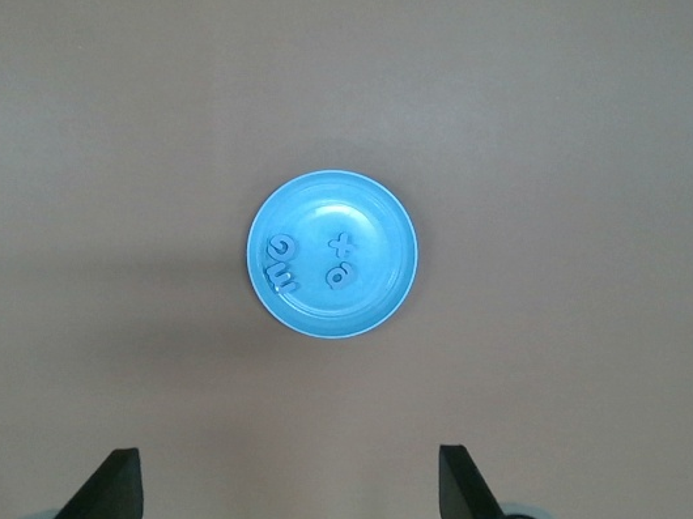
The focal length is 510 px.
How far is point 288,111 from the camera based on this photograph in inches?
22.98

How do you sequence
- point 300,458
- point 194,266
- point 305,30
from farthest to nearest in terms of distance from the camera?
point 300,458
point 194,266
point 305,30

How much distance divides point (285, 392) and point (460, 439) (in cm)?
23.5

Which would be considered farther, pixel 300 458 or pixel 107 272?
pixel 300 458

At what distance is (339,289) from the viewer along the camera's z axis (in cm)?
61.3

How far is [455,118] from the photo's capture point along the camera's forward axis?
0.59 m

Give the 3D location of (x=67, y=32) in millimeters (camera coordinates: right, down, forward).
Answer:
(-317, -258, 561)

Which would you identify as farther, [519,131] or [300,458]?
[300,458]

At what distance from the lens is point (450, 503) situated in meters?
0.14

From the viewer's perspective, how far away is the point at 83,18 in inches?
22.05

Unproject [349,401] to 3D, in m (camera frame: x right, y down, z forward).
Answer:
(0.004, 0.182, 0.642)

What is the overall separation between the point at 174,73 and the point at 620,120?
0.52 meters

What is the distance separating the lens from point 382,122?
589 mm

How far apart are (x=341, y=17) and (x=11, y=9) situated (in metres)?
0.37

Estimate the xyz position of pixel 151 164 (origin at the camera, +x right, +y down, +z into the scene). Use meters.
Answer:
(-0.231, -0.112, 0.587)

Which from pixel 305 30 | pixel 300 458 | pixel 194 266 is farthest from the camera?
pixel 300 458

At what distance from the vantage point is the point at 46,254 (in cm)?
60.0

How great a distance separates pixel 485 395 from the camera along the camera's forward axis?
2.119 feet

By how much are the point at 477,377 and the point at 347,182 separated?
0.29 metres

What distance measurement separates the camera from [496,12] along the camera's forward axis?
574mm

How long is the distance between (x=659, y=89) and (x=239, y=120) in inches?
18.94

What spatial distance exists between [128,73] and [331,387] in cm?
44.6
